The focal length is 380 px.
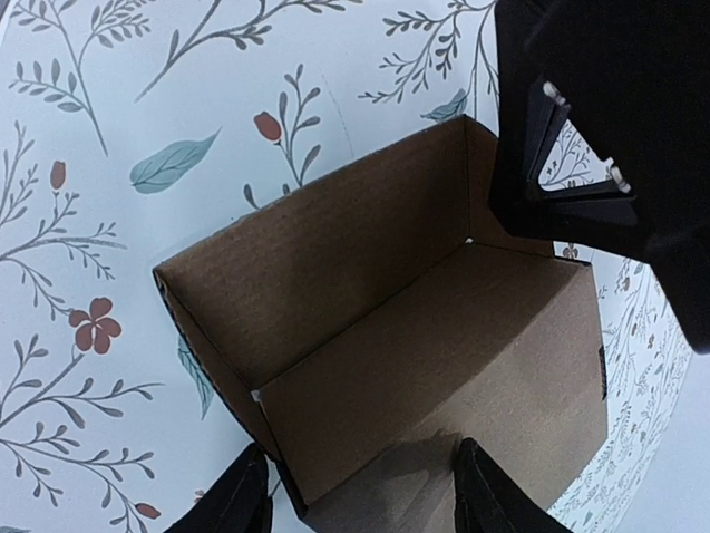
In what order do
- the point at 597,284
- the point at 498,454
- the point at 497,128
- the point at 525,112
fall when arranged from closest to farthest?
1. the point at 525,112
2. the point at 498,454
3. the point at 497,128
4. the point at 597,284

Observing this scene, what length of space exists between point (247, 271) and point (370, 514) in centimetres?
7.6

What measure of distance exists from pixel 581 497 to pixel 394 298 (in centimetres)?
33.5

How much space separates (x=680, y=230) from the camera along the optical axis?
4.0 centimetres

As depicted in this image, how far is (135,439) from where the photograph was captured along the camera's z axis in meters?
0.11

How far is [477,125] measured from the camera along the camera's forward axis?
0.12 meters

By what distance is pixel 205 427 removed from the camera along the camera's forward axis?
0.398ft

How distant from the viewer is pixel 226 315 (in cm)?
11.0

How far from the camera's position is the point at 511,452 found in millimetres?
104

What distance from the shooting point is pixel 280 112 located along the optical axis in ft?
0.38

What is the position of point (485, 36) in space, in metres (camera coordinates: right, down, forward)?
(0.061, -0.107, 0.147)

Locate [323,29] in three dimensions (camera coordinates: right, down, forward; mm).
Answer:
(-11, -84, 117)

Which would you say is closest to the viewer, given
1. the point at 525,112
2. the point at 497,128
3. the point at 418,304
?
the point at 525,112

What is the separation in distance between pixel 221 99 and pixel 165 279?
2.30 inches

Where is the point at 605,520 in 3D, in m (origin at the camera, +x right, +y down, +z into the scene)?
(0.337, 0.342, 0.354)

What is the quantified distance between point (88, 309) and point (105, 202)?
0.112 ft

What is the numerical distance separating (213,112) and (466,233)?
10.1cm

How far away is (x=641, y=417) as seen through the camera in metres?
0.32

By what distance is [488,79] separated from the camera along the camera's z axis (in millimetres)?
151

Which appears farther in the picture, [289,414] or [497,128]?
[497,128]

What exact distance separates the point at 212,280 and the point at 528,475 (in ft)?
0.41

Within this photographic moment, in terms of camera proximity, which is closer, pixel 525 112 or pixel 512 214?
pixel 525 112

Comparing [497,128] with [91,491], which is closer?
[91,491]
